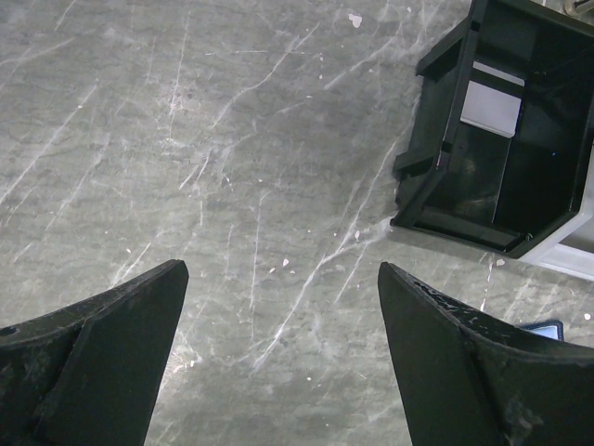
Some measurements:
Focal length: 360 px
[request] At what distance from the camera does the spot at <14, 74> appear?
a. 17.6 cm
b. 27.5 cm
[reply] b
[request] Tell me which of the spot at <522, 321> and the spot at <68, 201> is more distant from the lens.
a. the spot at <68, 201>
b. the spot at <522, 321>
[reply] b
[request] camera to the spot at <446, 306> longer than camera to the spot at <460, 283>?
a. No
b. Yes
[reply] a
